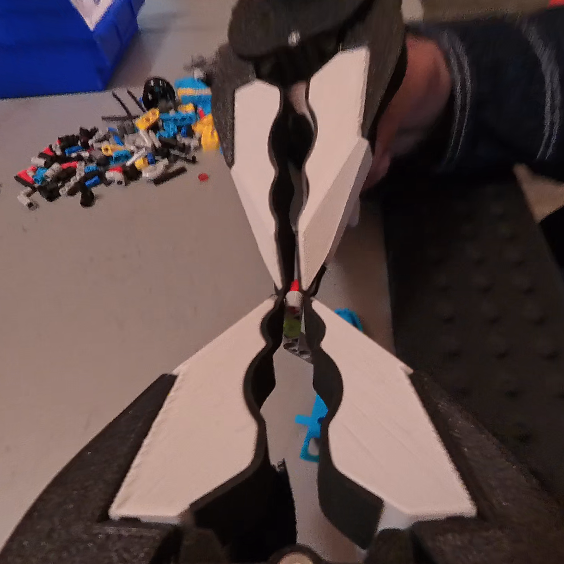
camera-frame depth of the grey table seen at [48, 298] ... 265 millimeters.
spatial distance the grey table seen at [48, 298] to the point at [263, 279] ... 148 millimeters.
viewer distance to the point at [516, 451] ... 148 millimeters.
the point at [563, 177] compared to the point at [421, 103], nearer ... The point at [421, 103].
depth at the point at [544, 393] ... 165 millimeters.
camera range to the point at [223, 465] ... 67 millimeters.
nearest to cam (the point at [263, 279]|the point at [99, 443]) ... The point at [99, 443].
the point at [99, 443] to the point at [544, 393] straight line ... 187 millimeters.
